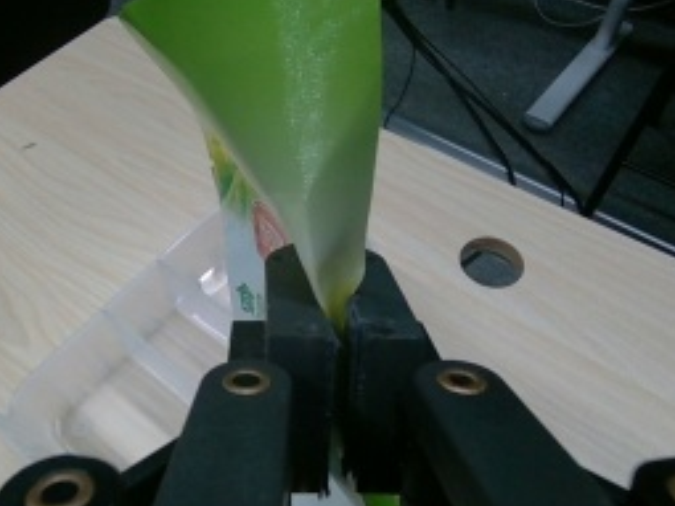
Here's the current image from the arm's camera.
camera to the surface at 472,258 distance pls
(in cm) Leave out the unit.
48.8
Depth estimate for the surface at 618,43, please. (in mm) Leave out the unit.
1591
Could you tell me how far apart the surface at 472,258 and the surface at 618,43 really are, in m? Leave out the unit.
1.378
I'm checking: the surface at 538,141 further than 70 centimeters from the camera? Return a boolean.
True
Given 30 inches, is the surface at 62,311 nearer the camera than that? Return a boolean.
True
